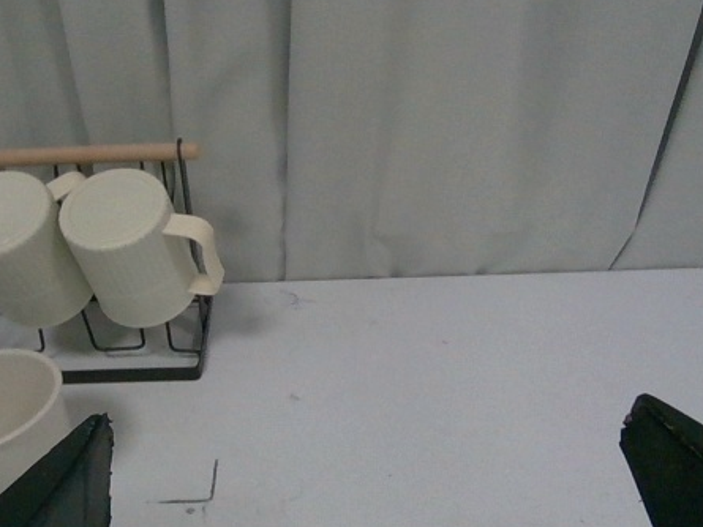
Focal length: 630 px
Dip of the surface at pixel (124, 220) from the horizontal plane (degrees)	26
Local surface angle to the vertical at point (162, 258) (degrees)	14
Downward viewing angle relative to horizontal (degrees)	30
